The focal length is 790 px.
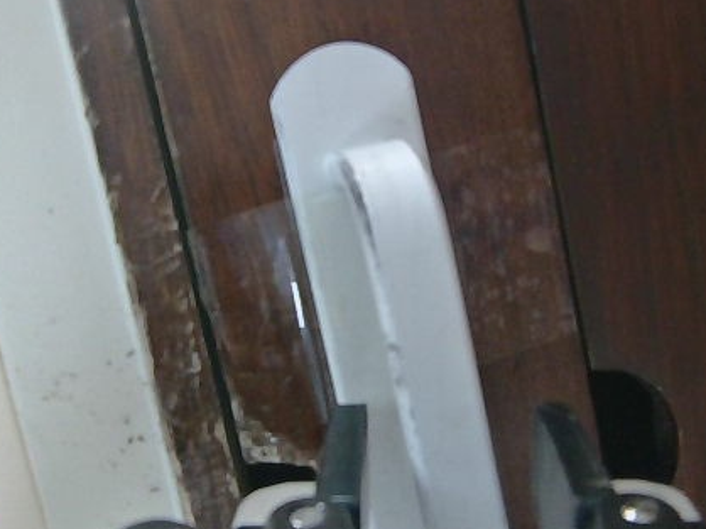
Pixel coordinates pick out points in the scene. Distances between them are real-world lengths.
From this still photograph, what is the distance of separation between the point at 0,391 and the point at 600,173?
13.6 centimetres

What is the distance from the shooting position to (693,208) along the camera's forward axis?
0.179 metres

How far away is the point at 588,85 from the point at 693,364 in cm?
7.0

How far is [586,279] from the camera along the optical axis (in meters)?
0.177

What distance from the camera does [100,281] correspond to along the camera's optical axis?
165mm

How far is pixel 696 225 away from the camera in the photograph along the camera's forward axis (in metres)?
0.179

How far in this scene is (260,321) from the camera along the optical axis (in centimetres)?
16.6

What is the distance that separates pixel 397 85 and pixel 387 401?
6.5 centimetres

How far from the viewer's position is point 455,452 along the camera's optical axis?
0.136 m

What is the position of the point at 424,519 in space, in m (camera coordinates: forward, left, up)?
(0.139, -0.013, -0.045)

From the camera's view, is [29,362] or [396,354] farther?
[29,362]

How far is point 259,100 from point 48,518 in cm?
9.7

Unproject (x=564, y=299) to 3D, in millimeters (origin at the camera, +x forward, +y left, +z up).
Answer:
(176, -48, -8)

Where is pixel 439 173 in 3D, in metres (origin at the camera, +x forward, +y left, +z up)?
(0.169, -0.019, 0.020)

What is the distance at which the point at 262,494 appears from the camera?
0.463ft

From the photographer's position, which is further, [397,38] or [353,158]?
[397,38]

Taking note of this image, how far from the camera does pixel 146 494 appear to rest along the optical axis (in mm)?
172

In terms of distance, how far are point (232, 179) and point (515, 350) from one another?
0.072 m

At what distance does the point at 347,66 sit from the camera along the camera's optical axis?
0.525 ft

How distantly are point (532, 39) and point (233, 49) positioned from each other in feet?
0.211
